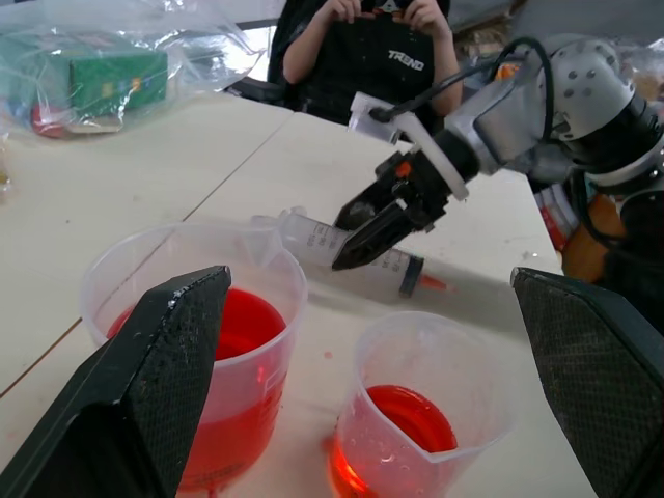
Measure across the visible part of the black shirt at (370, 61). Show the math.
Actual span ≈ 37.3 cm
Endpoints: (291, 91), (430, 39)
Span in pixels = √((430 - 291)² + (91 - 39)²) = 148 px
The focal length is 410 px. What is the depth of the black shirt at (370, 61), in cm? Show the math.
Distance = focal length · actual span / span in pixels = 410 · 37.3 / 148 = 103.3 cm
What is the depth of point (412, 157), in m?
0.313
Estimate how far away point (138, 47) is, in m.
0.529
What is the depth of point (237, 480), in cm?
21.5
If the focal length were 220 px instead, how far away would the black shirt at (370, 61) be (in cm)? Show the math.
Distance = focal length · actual span / span in pixels = 220 · 37.3 / 148 = 55.4 cm
